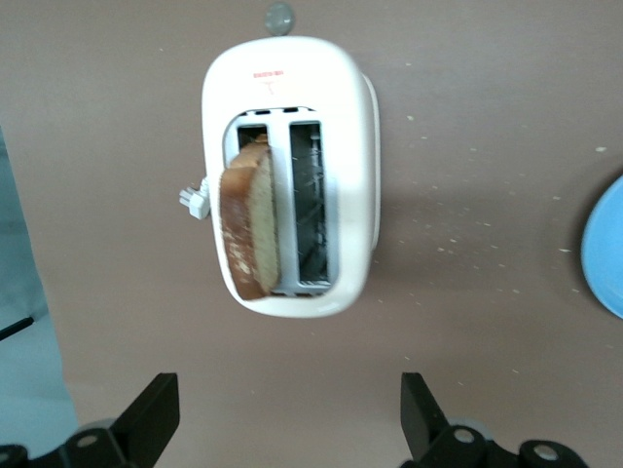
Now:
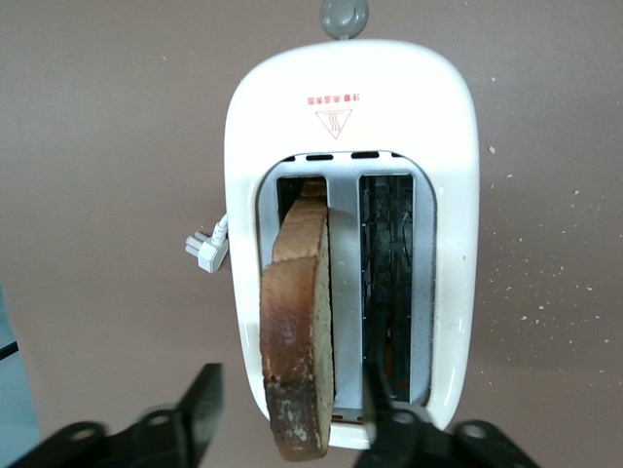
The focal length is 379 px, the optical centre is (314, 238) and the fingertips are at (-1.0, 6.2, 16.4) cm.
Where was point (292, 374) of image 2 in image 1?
[236, 227]
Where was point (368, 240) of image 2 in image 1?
[298, 171]
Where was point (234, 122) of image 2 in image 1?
[208, 90]
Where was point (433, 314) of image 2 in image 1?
[338, 215]
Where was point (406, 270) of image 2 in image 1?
[323, 192]
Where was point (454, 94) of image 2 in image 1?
[342, 68]
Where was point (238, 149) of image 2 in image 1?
[210, 107]
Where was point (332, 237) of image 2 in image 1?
[273, 166]
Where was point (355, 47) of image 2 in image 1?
[284, 40]
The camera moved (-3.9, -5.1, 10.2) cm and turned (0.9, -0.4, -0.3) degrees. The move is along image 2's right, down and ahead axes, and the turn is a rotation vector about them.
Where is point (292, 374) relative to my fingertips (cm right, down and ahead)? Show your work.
In image 1: (236, 227)
Lens distortion: small
With the camera's turn undone = (236, 227) rotated by (-0.9, 0.4, 0.3) degrees = (239, 233)
Parallax in y = 233 − 374 = -141 px
Pixels from centre = 233 − 238 = -5 px
Depth = (focal length × move down − pixels from centre × move ahead) / parallax = (379 × (-5.1) − (-5) × 10.2) / (-141) = (-1932.9 − (-51)) / (-141) = -1881.9 / (-141) = 13.3 cm
Right of the camera = (x − centre x) × depth / focal length = (292 − 314) × 13.3 / 379 = -0.8 cm
Down from the camera = (y − centre y) × depth / focal length = (374 − 238) × 13.3 / 379 = 4.8 cm
From the fingertips = (right, down, depth) − fingertips = (-0.8, 4.8, 13.3) − (-1.0, 6.2, 16.4) = (0.2, -1.4, -3.1) cm
Between the fingers? maybe
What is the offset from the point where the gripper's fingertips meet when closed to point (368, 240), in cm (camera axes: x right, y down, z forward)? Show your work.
In image 1: (298, 171)
Lens distortion: small
With the camera's turn undone = (298, 171) rotated by (-0.9, 0.4, 0.3) degrees = (301, 177)
Parallax in x = 301 − 368 = -67 px
Pixels from centre = 301 − 314 = -13 px
Depth = (focal length × move right − pixels from centre × move ahead) / parallax = (379 × (-3.9) − (-13) × 10.2) / (-67) = (-1478.1 − (-132.6)) / (-67) = -1345.5 / (-67) = 20.1 cm
Right of the camera = (x − centre x) × depth / focal length = (368 − 314) × 20.1 / 379 = 2.9 cm
Down from the camera = (y − centre y) × depth / focal length = (240 − 238) × 20.1 / 379 = 0.1 cm
From the fingertips = (right, down, depth) − fingertips = (2.9, 0.1, 20.1) − (-1.0, 6.2, 16.4) = (3.9, -6.1, 3.7) cm
Between the fingers? no
